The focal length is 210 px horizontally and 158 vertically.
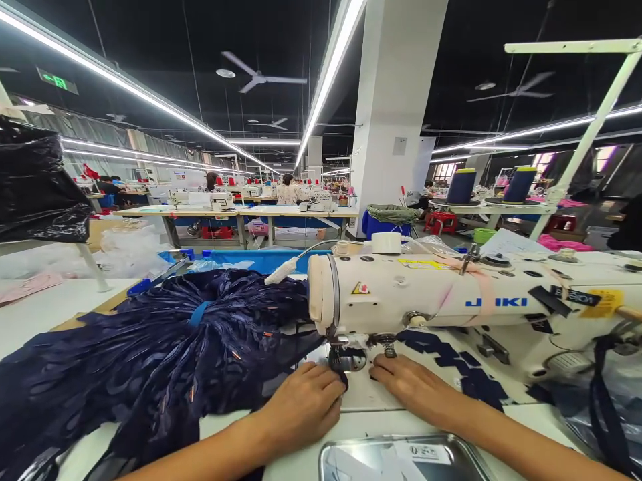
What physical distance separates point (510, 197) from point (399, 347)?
55.5 centimetres

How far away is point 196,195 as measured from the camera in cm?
198.5

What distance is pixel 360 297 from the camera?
0.230 m

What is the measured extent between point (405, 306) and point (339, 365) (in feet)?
0.724

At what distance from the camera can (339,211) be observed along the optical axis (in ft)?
6.895

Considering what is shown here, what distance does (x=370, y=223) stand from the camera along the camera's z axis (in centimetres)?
284.2

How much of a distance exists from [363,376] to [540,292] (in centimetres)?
27.9

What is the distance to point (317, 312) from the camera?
241 millimetres

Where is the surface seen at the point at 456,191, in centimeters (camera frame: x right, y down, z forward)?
(33.4, -16.0, 54.7)

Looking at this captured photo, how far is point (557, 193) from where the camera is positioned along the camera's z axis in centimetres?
56.9

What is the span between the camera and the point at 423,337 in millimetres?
416

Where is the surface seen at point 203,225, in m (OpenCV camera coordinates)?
(-1.890, -0.327, 3.292)

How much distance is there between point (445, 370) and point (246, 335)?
325 millimetres

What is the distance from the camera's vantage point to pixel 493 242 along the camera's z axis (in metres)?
0.720

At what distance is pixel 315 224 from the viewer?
7.875 ft

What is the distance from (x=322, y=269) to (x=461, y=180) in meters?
0.500

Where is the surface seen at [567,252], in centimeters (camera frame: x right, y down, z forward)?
(34.0, 2.3, 31.3)

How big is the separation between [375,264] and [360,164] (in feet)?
8.952
